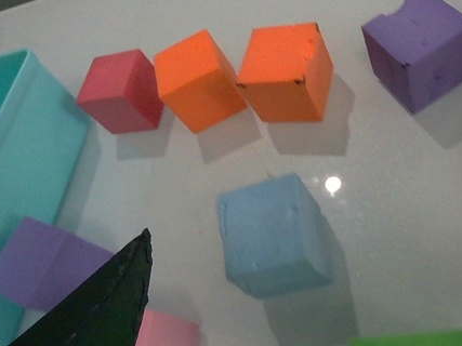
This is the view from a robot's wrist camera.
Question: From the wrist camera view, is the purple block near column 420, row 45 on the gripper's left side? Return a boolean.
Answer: false

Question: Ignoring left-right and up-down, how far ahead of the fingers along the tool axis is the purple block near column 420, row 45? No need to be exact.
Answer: 23 centimetres in the pointing direction.

